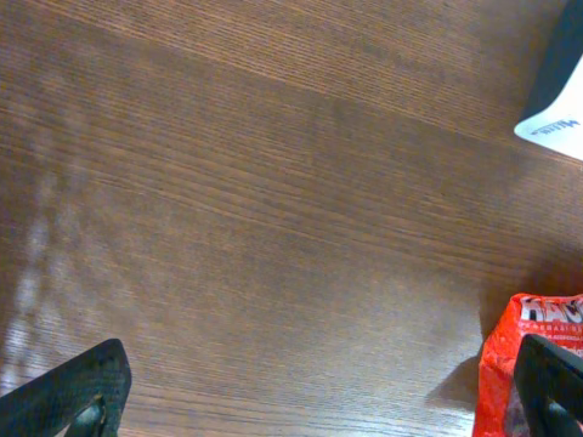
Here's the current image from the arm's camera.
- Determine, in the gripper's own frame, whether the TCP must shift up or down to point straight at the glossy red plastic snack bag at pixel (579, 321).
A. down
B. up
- A.
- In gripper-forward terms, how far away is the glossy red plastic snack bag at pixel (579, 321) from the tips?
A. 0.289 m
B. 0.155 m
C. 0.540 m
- B.
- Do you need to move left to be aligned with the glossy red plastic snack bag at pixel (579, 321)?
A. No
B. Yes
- A.
